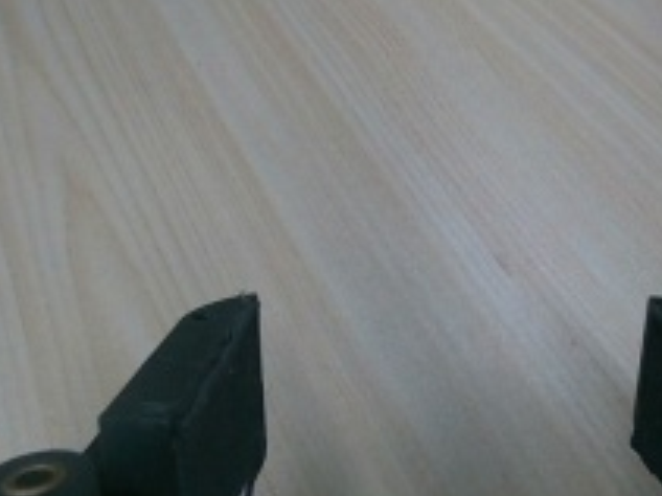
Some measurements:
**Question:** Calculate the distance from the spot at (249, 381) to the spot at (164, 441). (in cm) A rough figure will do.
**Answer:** 2 cm.

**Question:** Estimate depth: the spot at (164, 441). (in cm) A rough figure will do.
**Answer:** 7 cm.

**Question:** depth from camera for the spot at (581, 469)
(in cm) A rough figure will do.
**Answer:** 13 cm.

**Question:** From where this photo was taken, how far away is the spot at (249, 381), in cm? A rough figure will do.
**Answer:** 9 cm.

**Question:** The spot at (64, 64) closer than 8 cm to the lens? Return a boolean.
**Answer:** False

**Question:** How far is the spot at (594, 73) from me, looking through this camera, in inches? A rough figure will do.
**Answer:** 7 in.

